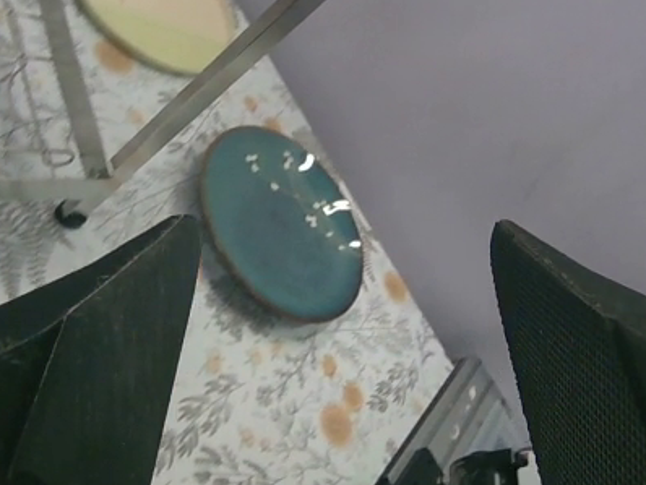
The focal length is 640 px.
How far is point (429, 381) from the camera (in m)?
0.725
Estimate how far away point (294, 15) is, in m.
0.358
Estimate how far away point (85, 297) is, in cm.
9.4
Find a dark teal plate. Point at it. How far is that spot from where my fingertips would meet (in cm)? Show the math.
Where the fingertips would meet: pixel (340, 232), depth ≈ 14.9 cm
Dark teal plate: pixel (278, 213), depth ≈ 65.7 cm
Ahead = object depth − fingertip depth = 65.7 − 14.9 = 50.8 cm
Right of the fingertips ≈ -6.8 cm
Down from the fingertips ≈ 4.2 cm
Straight-line distance = √(ahead² + right² + down²) = √(50.8² + (-6.8)² + 4.2²) = 51.4 cm
